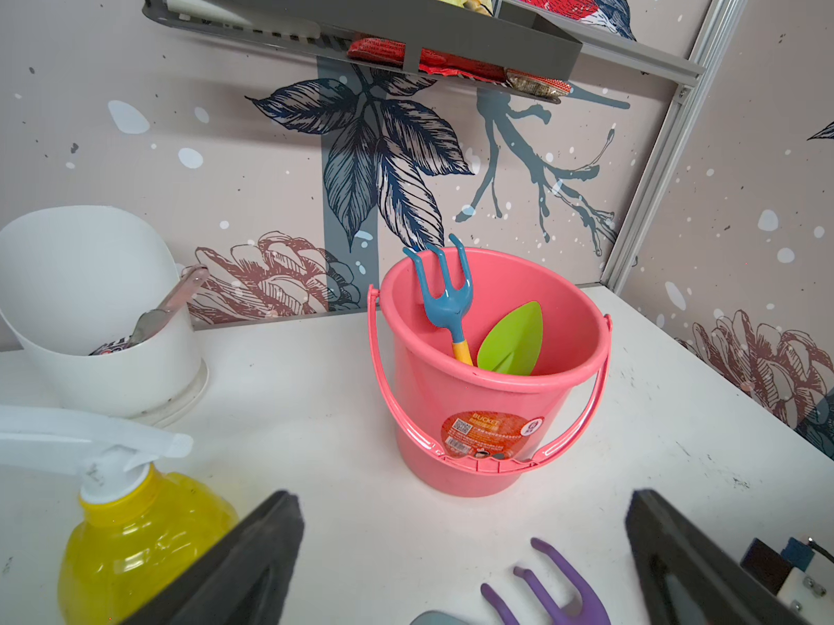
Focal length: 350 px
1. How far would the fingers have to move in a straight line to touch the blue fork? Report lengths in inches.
11.3 inches
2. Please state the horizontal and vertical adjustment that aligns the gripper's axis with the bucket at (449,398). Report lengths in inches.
left 0.5 inches; down 3.6 inches
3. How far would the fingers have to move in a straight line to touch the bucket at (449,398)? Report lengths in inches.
6.8 inches
